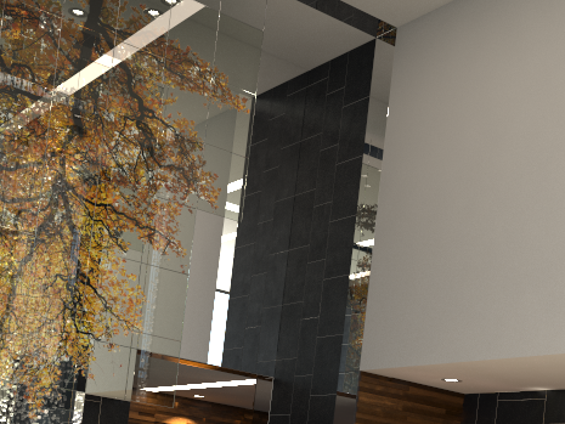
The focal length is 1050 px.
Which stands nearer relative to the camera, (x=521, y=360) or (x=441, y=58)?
(x=521, y=360)

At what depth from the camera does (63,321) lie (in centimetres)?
828

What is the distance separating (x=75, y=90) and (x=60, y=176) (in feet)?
2.29

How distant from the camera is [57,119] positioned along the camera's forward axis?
859 cm

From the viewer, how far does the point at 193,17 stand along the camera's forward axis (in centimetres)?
949

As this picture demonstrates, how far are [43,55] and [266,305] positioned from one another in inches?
128

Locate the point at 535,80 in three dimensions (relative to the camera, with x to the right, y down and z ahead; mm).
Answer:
(1935, -964, 8502)

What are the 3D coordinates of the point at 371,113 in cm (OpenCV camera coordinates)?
(82, -87, 1020)

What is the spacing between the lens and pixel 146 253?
28.9ft

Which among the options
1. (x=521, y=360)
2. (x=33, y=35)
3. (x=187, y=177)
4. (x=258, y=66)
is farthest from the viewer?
(x=258, y=66)

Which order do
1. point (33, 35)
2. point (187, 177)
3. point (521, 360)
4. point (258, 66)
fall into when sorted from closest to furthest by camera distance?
point (521, 360)
point (33, 35)
point (187, 177)
point (258, 66)

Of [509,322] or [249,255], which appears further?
[249,255]

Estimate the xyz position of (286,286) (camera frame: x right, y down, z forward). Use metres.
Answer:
(0.04, 0.73, 10.65)

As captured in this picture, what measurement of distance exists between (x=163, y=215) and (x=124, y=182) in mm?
414

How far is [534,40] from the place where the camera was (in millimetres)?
8639

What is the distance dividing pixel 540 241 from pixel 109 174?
342 centimetres

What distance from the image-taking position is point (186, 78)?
30.6ft

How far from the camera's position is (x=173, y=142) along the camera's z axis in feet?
30.0

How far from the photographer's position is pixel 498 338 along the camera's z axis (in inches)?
316

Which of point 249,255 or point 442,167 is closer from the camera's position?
point 442,167

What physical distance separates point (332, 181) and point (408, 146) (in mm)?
1095

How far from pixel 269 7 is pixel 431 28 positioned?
149 cm

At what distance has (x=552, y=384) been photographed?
28.9 ft
